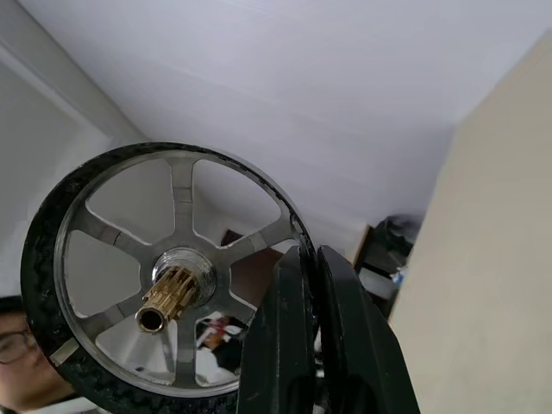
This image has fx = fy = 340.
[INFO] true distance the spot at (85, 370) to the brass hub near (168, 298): 41 mm
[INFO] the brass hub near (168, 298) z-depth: 91 mm
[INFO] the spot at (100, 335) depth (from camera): 113 mm
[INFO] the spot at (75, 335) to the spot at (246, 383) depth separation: 44 mm
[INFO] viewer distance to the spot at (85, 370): 103 mm
